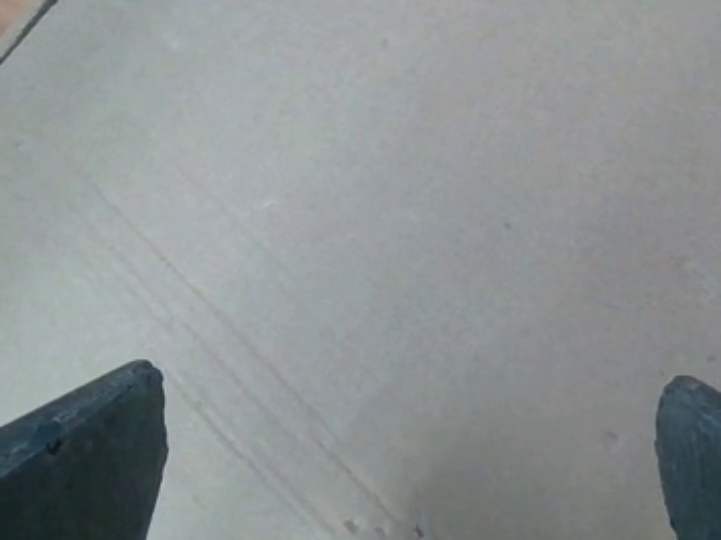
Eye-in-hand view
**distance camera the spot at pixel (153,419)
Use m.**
0.148 m

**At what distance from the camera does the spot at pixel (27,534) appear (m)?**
0.104 m

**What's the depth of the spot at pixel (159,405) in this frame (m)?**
0.149 m

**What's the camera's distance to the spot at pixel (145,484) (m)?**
0.143 m

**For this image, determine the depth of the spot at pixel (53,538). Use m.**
0.110 m

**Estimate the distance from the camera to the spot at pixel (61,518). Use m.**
0.112 m

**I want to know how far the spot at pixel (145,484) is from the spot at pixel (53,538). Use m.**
0.033 m

